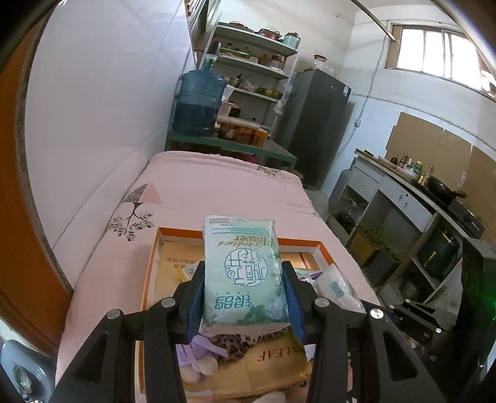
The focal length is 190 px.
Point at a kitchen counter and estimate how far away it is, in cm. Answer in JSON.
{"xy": [403, 183], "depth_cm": 89.4}
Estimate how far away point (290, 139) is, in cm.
200.2
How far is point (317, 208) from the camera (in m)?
1.971
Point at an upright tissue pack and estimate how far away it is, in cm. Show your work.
Pixel: (243, 273)
Edges: (204, 273), (283, 273)
Apparent span = 283 − 204 = 79 px
Physical span ≈ 4.4 cm
Depth = focal length × physical span ÷ apparent span = 190 × 4.4 ÷ 79 = 10.6 cm
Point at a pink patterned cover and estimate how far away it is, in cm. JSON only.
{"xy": [216, 192], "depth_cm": 46.8}
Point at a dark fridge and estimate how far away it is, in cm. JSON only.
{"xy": [316, 123], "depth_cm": 192.5}
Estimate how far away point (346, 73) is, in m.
1.832
